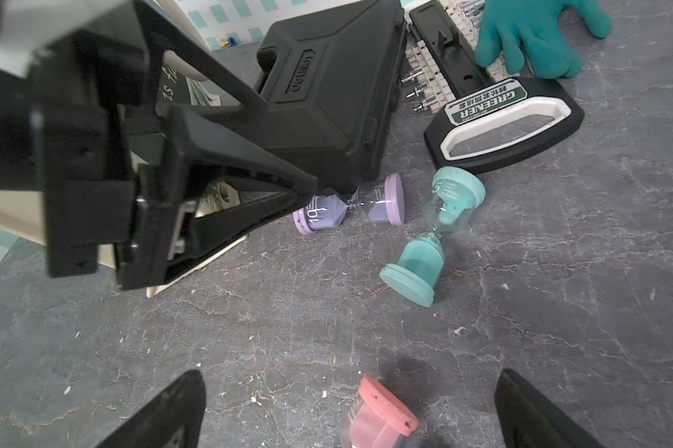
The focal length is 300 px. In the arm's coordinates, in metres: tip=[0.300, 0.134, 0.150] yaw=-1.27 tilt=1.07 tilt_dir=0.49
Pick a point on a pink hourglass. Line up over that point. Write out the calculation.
Pink hourglass: pixel (374, 432)
Where the gripper would land: (414, 413)
Error right in the image ≈ -0.024 m
Error up in the image ≈ -0.010 m
Image right, in the arm's axes = (cos(yaw), sin(yaw)) = (cos(-1.27), sin(-1.27)) = (0.296, -0.955)
Image up, in the arm's axes = (-sin(yaw), cos(yaw)) = (0.955, 0.296)
Move = error right · image right + error up · image up = -0.024 · (0.296, -0.955) + (-0.010) · (0.955, 0.296) = (-0.017, 0.020) m
New position = tip + move = (0.300, 0.134) + (-0.017, 0.020) = (0.283, 0.154) m
Distance to move = √((-0.017)² + 0.020²) = 0.026 m
Already lined up (within 0.02 m)? 0.026 ≥ 0.02, so no
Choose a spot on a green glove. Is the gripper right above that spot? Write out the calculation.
Green glove: pixel (536, 21)
Where the gripper would land: (414, 413)
Error right in the image ≈ 0.166 m
Error up in the image ≈ 0.329 m
Image right, in the arm's axes = (cos(yaw), sin(yaw)) = (cos(-1.27), sin(-1.27)) = (0.296, -0.955)
Image up, in the arm's axes = (-sin(yaw), cos(yaw)) = (0.955, 0.296)
Move = error right · image right + error up · image up = 0.166 · (0.296, -0.955) + 0.329 · (0.955, 0.296) = (0.363, -0.061) m
New position = tip + move = (0.300, 0.134) + (0.363, -0.061) = (0.663, 0.073) m
Distance to move = √(0.363² + (-0.061)²) = 0.368 m
Lined up (within 0.02 m)? 0.368 ≥ 0.02, so no
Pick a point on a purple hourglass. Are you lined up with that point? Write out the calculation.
Purple hourglass: pixel (352, 205)
Where the gripper would land: (414, 413)
Error right in the image ≈ -0.049 m
Error up in the image ≈ 0.174 m
Image right, in the arm's axes = (cos(yaw), sin(yaw)) = (cos(-1.27), sin(-1.27)) = (0.296, -0.955)
Image up, in the arm's axes = (-sin(yaw), cos(yaw)) = (0.955, 0.296)
Move = error right · image right + error up · image up = -0.049 · (0.296, -0.955) + 0.174 · (0.955, 0.296) = (0.152, 0.098) m
New position = tip + move = (0.300, 0.134) + (0.152, 0.098) = (0.452, 0.232) m
Distance to move = √(0.152² + 0.098²) = 0.181 m
Lined up (within 0.02 m)? 0.181 ≥ 0.02, so no
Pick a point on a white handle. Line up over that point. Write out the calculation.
White handle: pixel (504, 123)
Where the gripper would land: (414, 413)
Error right in the image ≈ 0.107 m
Error up in the image ≈ 0.218 m
Image right, in the arm's axes = (cos(yaw), sin(yaw)) = (cos(-1.27), sin(-1.27)) = (0.296, -0.955)
Image up, in the arm's axes = (-sin(yaw), cos(yaw)) = (0.955, 0.296)
Move = error right · image right + error up · image up = 0.107 · (0.296, -0.955) + 0.218 · (0.955, 0.296) = (0.240, -0.038) m
New position = tip + move = (0.300, 0.134) + (0.240, -0.038) = (0.540, 0.096) m
Distance to move = √(0.240² + (-0.038)²) = 0.243 m
Already lined up (within 0.02 m)? 0.243 ≥ 0.02, so no
